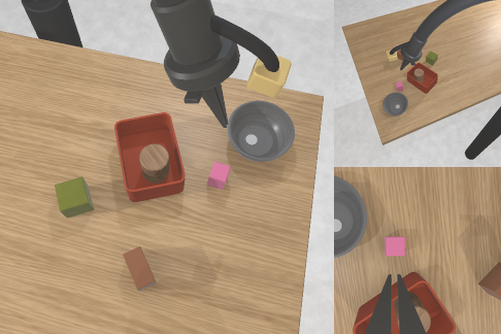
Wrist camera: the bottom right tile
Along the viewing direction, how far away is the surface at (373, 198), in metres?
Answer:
About 0.234 m.
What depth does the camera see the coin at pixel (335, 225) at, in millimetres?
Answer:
About 216 mm.
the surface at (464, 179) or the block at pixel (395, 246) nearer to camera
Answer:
The block at pixel (395, 246).
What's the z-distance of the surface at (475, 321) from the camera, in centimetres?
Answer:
About 29.8 cm.
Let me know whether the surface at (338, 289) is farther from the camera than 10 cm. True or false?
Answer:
True.
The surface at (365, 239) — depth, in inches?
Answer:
About 9.3 in.
